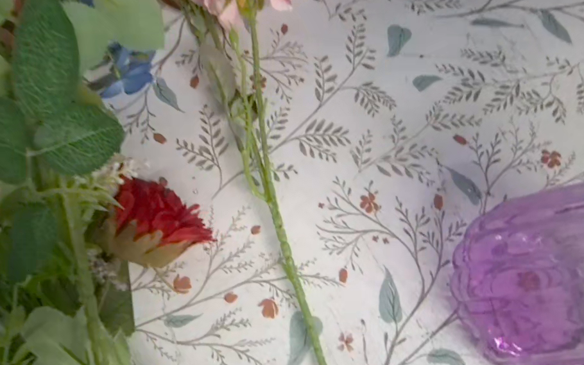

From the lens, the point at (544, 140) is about 14.1 inches away.
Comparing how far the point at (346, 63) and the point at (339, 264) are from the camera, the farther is the point at (346, 63).
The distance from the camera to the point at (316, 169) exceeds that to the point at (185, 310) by 2.0 inches.
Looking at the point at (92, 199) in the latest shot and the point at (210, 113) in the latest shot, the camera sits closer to the point at (92, 199) in the latest shot.
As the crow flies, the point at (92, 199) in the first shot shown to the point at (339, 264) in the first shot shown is 6.7 inches.
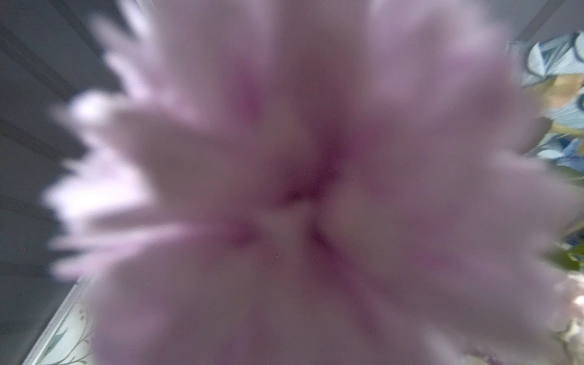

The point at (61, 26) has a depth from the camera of 8.2 inches.
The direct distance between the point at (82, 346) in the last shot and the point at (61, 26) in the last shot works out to 12.1 inches.
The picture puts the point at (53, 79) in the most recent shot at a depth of 8.3 inches.
